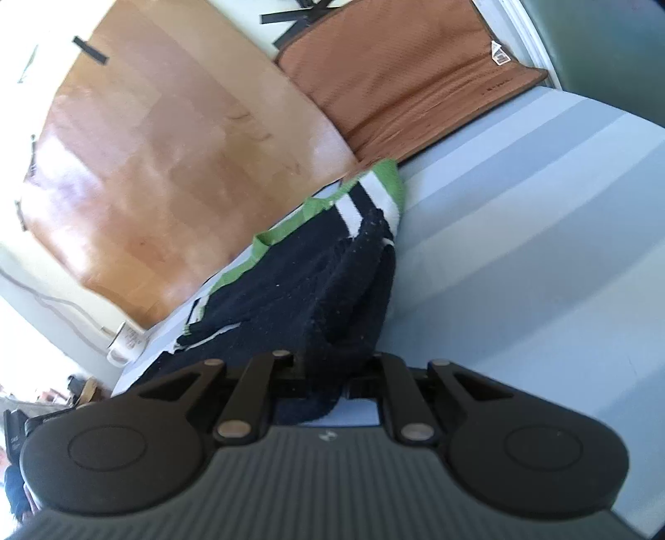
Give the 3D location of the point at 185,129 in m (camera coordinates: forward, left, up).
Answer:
(0.453, 0.252, 0.251)

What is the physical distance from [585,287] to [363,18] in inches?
18.11

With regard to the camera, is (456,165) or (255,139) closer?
(456,165)

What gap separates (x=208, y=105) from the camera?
43.2cm

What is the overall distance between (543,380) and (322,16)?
52.3 centimetres

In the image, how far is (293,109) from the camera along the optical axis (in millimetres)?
445

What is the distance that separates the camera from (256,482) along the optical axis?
0.04 meters

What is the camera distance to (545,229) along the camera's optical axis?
0.21 metres

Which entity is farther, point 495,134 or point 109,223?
point 109,223

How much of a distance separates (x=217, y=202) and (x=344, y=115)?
0.29m

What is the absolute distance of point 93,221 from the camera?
1.784 feet

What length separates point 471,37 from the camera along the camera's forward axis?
1.183 ft

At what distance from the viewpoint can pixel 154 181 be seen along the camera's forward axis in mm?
508

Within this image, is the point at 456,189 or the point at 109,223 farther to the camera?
the point at 109,223

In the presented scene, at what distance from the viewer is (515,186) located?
0.811ft

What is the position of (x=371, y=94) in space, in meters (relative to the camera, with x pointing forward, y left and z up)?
(0.431, -0.064, 0.285)

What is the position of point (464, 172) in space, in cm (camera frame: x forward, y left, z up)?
(30.4, -14.6, 11.2)

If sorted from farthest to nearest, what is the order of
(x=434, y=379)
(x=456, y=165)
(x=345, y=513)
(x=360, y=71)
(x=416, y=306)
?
(x=360, y=71)
(x=456, y=165)
(x=416, y=306)
(x=434, y=379)
(x=345, y=513)

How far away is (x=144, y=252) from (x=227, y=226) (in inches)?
8.68

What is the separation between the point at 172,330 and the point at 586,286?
0.73 meters

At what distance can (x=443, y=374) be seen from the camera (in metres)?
0.08

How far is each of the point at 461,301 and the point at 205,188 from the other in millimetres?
491

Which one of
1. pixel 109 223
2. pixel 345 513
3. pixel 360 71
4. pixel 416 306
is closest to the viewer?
pixel 345 513
